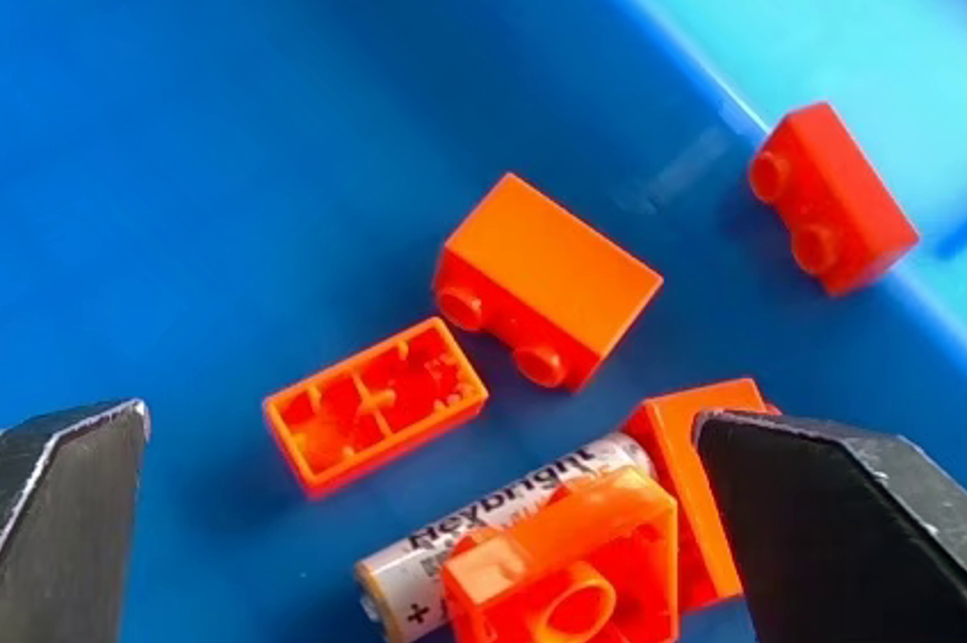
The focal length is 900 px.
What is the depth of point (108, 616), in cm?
9.1
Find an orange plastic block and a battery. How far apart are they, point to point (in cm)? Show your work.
Orange plastic block: pixel (525, 277), depth ≈ 15.6 cm
Battery: pixel (400, 575), depth ≈ 13.9 cm
Gap across the image ≈ 5.4 cm
Depth gap = 15.6 - 13.9 = 1.7 cm
Total distance = √(gap across the image² + depth gap²) = √(5.4² + 1.7²) = 5.7 cm
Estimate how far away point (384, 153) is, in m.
0.190
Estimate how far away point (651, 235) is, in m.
0.178
